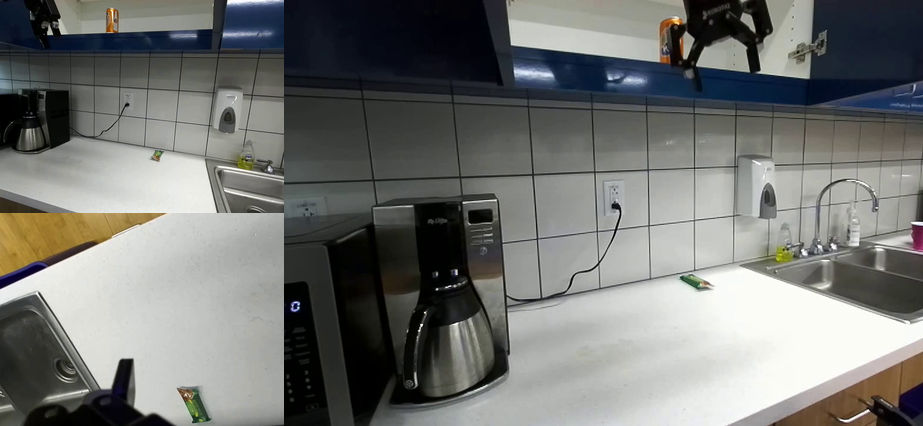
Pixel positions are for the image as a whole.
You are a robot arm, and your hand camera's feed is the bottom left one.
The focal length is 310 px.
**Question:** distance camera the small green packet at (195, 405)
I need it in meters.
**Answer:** 0.855 m.

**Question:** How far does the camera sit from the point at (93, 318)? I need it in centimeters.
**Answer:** 84.0 cm.

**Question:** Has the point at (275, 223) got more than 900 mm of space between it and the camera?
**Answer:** No.

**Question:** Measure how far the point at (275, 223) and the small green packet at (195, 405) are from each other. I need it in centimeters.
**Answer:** 51.1 cm.

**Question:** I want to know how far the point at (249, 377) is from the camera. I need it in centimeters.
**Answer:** 76.2 cm.

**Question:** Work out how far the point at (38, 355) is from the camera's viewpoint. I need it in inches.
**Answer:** 41.0 in.

